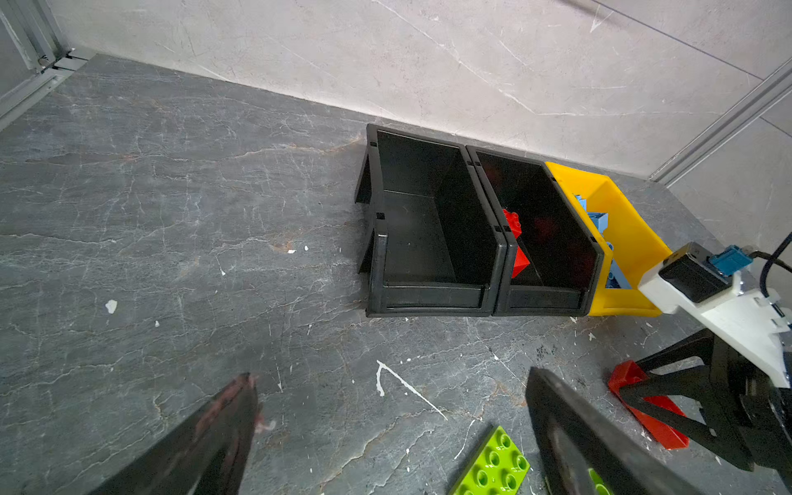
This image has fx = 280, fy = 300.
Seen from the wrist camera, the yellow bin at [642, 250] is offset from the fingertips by 31 centimetres right.
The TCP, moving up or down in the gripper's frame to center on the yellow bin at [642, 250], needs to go 9 centimetres down.
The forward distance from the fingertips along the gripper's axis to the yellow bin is 24 centimetres.
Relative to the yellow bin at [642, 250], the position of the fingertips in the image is lower.
